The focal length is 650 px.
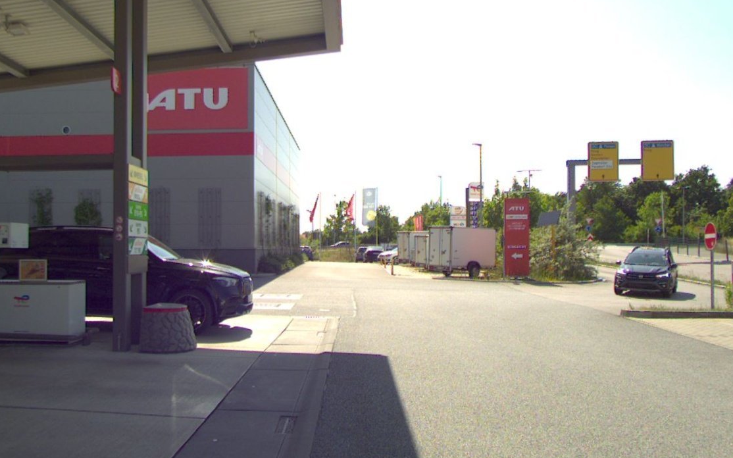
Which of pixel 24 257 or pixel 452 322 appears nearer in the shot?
pixel 24 257

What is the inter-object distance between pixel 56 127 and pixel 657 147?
43.8 m

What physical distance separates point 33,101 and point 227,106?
9.13 metres

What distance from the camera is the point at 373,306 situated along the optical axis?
55.1 feet

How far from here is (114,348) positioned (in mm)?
8787

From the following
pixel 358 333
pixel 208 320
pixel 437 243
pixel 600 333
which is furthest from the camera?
pixel 437 243

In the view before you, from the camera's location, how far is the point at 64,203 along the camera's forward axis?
28.7 meters

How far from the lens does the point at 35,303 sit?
8.98 m

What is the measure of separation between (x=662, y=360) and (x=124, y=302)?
761 cm

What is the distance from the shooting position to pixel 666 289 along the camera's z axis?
2345cm

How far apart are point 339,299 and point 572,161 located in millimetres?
39465

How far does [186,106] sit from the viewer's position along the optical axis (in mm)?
28844

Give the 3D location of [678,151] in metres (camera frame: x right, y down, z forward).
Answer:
(24.49, -5.91, 55.23)

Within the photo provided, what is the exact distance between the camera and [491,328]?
12.7 meters

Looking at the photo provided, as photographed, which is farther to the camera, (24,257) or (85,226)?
(85,226)

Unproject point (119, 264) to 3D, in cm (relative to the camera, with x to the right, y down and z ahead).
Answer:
(-347, 48, 883)

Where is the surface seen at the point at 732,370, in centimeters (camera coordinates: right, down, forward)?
(459, 173, 885)

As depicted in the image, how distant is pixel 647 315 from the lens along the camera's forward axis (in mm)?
15046

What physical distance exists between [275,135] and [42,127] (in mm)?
12702

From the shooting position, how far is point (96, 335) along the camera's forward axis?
10122 millimetres

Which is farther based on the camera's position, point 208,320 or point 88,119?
point 88,119

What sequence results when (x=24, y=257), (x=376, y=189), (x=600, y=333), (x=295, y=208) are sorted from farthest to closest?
1. (x=376, y=189)
2. (x=295, y=208)
3. (x=600, y=333)
4. (x=24, y=257)

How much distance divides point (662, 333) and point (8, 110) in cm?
2815
